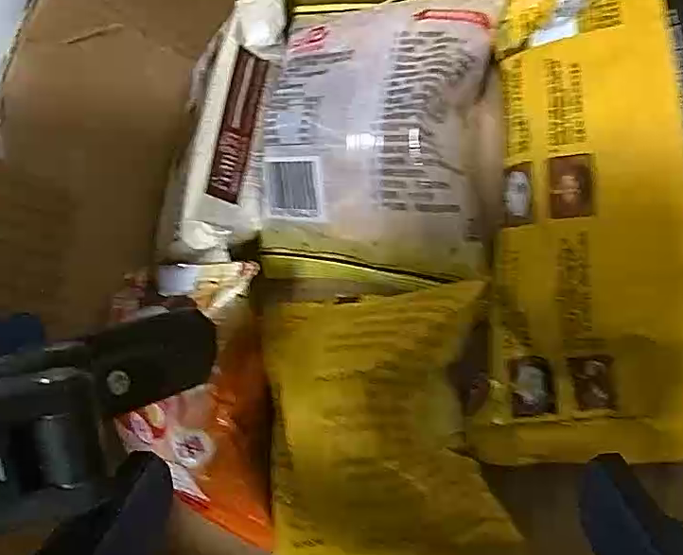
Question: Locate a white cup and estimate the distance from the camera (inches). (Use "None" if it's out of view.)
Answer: None

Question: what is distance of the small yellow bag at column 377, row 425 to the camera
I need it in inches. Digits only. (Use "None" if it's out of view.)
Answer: 5.4

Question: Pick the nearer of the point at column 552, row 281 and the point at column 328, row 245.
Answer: point at column 552, row 281

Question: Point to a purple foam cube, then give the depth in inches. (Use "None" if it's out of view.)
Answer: None

